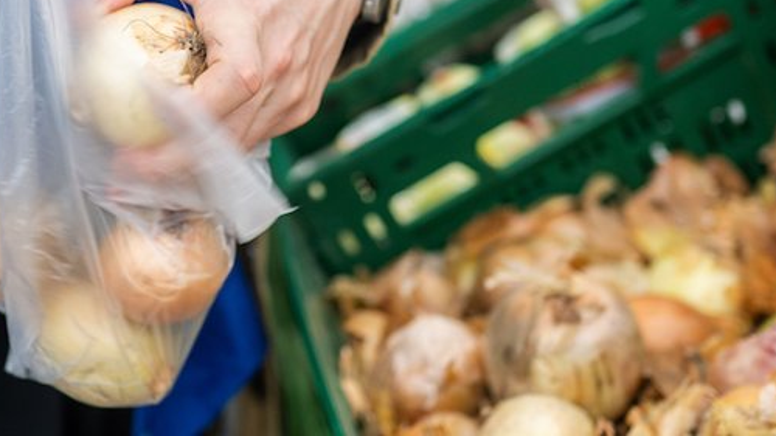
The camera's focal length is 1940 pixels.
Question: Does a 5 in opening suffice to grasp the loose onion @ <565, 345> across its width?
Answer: yes

